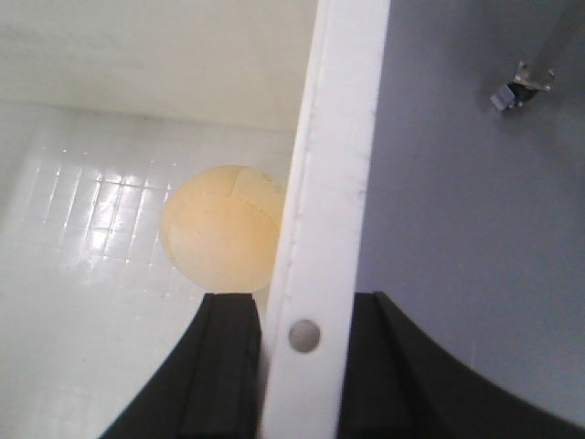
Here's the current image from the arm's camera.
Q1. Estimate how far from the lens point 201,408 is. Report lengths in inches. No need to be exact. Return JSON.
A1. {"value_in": 3}

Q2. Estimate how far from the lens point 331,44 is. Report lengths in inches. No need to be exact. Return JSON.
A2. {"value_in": 4}

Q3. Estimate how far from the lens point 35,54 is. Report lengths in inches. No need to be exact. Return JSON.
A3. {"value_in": 12}

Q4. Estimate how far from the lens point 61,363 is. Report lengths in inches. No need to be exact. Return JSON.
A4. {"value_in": 12}

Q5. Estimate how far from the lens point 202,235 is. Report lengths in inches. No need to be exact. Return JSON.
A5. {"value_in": 11}

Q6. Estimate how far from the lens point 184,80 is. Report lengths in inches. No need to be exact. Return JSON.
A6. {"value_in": 11}

